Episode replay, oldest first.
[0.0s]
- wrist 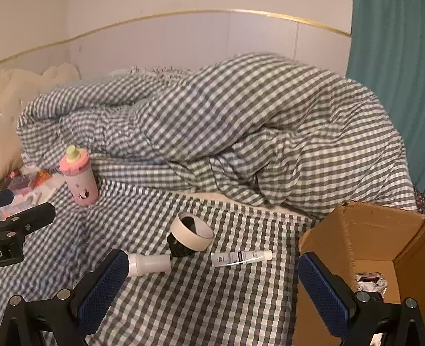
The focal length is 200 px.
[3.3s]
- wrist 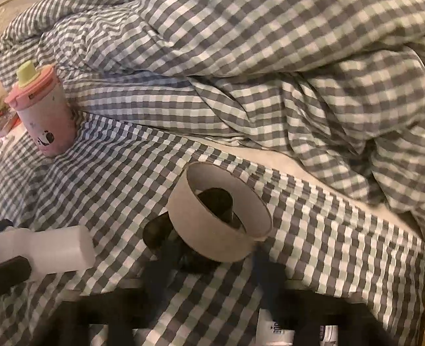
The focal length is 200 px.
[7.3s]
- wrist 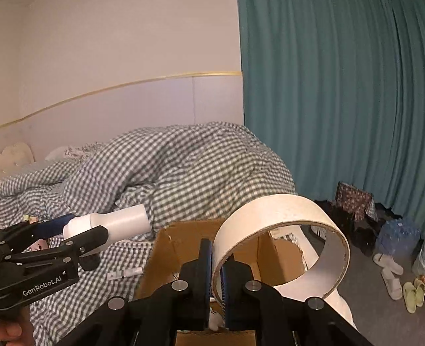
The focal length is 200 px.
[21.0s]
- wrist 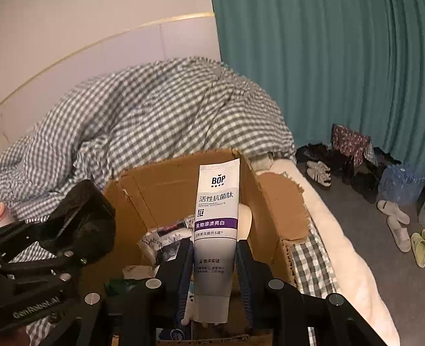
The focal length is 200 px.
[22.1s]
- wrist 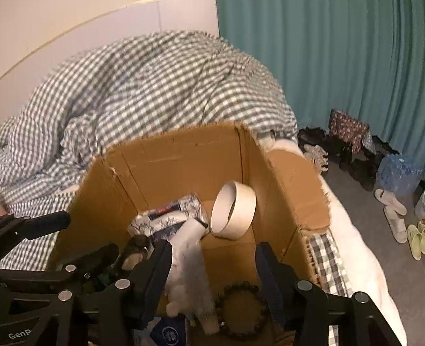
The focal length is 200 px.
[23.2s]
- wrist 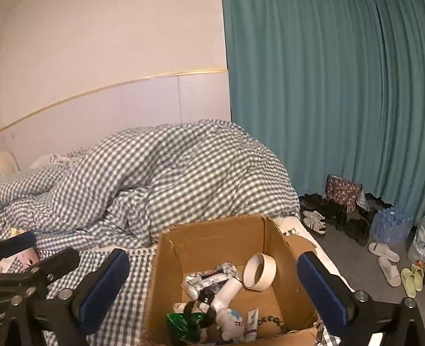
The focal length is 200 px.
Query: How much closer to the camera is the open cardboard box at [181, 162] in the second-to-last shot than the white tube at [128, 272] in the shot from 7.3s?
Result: 0.160 m
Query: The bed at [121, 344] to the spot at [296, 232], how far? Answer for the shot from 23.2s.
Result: 0.552 m
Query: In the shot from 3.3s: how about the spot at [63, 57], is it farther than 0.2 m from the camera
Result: yes
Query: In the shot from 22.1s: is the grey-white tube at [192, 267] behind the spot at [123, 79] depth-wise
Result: no
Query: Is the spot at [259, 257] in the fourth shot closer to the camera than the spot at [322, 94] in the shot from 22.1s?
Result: yes
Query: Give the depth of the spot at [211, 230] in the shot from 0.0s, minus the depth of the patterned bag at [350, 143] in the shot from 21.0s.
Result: -1.045 m
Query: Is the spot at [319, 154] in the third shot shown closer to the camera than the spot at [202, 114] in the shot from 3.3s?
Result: no
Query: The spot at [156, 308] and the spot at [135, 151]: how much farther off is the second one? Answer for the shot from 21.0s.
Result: 0.381 m
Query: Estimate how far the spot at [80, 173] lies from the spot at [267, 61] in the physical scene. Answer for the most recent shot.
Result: 1.363 m
